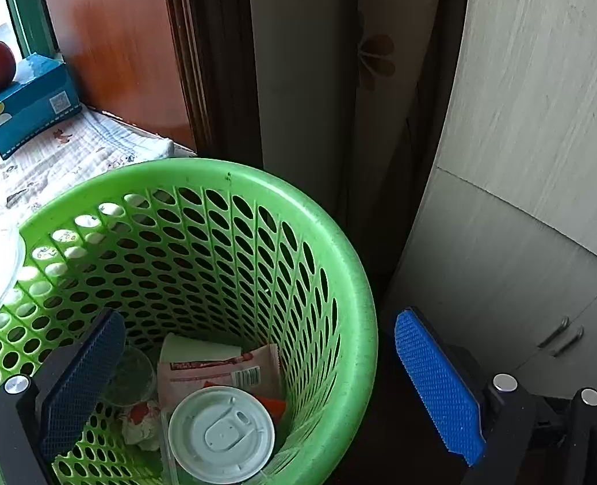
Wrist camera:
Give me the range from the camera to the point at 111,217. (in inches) 10.5 inches
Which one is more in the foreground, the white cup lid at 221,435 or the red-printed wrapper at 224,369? the white cup lid
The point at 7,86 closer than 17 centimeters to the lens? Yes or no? no
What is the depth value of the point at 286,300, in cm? 29.4 centimeters
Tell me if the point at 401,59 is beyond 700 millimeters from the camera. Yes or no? no
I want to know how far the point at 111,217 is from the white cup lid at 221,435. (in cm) 21.3 centimeters
